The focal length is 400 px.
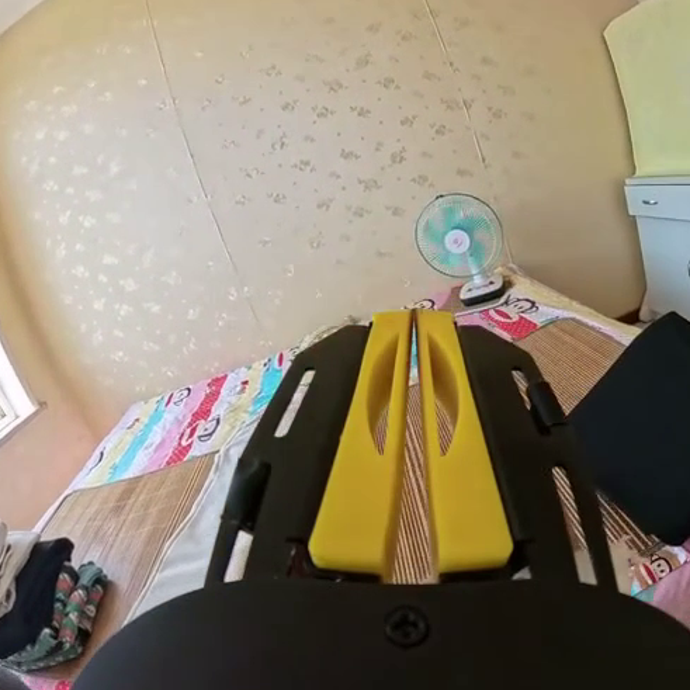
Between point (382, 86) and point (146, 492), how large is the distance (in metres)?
1.936

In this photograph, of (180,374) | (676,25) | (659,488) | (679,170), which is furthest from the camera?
(180,374)

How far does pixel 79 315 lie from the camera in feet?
6.729

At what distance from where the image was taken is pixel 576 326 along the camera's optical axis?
1.051m

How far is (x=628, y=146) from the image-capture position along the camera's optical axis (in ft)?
5.377

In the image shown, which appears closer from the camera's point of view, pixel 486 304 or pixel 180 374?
pixel 486 304

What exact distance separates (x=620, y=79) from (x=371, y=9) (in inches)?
54.87

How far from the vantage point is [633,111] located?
1516mm

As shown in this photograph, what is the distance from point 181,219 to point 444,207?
4.185ft

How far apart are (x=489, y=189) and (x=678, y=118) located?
3.426 feet

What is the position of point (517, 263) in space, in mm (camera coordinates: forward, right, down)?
(1850, 871, -414)

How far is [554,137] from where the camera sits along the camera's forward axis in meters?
1.652

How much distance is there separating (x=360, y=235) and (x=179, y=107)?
3.710ft

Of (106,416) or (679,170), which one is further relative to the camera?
(106,416)

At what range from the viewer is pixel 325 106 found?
166.5cm

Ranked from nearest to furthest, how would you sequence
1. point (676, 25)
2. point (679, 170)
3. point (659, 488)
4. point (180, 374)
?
point (659, 488) < point (676, 25) < point (679, 170) < point (180, 374)

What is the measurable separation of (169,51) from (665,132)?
2.552 meters

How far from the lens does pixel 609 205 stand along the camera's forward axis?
1.741 meters

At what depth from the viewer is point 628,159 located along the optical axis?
166.0 cm

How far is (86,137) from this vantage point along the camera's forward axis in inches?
68.37

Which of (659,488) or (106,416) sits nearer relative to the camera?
(659,488)

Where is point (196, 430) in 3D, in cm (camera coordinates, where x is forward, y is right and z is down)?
(154.3, -60.7, 34.4)

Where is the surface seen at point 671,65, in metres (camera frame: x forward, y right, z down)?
(1.127, 1.470, -1.314)
